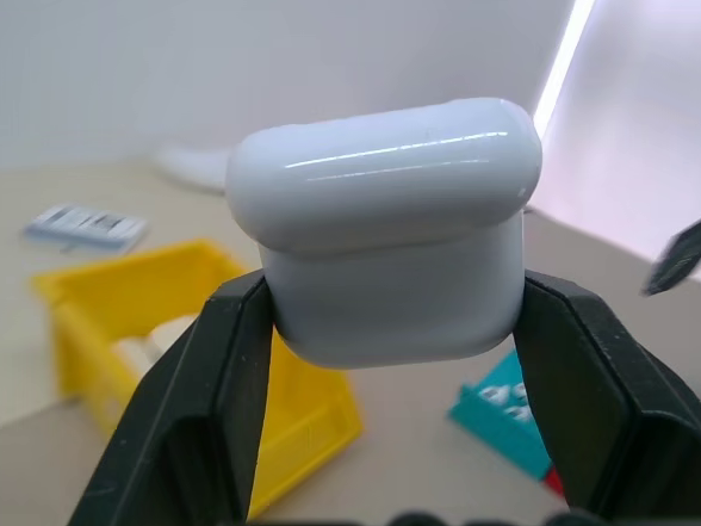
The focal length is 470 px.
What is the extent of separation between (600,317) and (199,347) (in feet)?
0.203

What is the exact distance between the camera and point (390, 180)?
7.3 centimetres

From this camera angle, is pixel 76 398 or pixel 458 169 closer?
pixel 458 169

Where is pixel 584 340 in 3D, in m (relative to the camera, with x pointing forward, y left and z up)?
(0.070, -0.035, -0.012)

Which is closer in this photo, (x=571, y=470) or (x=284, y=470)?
(x=571, y=470)

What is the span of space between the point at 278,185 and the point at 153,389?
3.5 cm

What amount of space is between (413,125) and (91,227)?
17.53 inches

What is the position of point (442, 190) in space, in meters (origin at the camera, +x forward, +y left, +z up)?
(0.073, -0.014, 0.011)

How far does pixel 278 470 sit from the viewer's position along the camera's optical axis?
22.7cm

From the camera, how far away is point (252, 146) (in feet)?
0.253

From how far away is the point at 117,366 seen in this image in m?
0.209

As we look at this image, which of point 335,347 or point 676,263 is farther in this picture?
point 676,263

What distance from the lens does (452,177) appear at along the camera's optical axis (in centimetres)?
7.3

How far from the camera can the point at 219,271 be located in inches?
12.28

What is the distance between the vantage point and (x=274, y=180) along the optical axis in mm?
75

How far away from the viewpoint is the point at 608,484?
0.211 feet

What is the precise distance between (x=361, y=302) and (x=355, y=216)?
0.79 inches

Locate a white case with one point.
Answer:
(382, 229)
